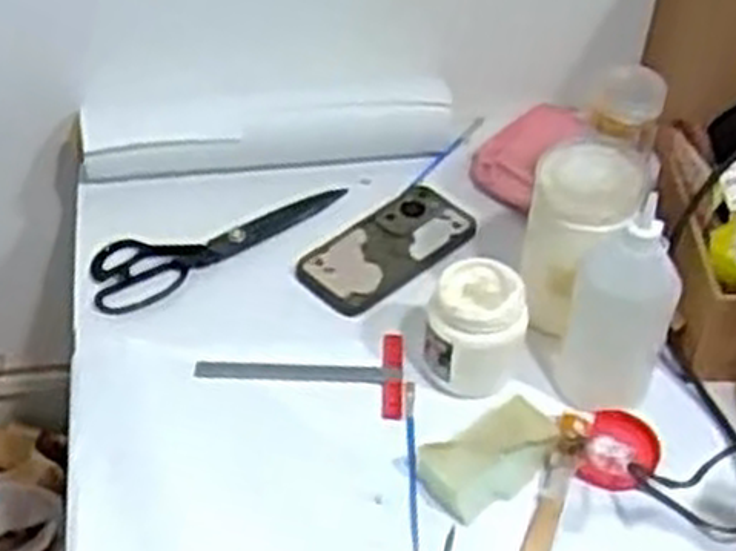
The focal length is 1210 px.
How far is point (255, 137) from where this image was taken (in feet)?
3.730

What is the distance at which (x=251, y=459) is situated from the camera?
944 millimetres

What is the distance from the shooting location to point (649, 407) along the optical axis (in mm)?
970

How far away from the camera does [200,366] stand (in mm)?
992

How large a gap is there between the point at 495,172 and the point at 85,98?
0.388 metres

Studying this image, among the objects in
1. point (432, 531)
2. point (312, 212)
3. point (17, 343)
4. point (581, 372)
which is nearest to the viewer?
point (432, 531)

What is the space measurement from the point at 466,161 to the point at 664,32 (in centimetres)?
22.7

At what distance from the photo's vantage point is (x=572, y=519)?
89.9 cm

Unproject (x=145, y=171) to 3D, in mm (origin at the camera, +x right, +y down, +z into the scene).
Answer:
(-214, -100, 1161)

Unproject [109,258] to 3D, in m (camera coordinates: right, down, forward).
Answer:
(-0.231, -0.015, 1.074)

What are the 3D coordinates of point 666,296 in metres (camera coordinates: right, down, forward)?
(0.219, 0.017, 0.906)

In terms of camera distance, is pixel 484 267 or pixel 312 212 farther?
pixel 312 212

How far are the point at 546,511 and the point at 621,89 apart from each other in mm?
343

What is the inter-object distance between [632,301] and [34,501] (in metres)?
0.759

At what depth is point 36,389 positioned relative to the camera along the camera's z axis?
1.412 metres

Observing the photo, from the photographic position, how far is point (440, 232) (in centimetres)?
111.5

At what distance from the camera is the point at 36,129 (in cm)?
114.5

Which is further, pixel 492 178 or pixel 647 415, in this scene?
pixel 492 178

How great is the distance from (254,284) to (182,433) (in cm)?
16.2

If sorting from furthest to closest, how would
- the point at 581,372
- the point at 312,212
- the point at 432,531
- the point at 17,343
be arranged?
the point at 17,343, the point at 312,212, the point at 581,372, the point at 432,531

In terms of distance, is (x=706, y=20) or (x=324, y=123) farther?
(x=324, y=123)

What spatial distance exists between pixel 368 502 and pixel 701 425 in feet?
0.922

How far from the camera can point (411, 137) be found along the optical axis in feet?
3.819
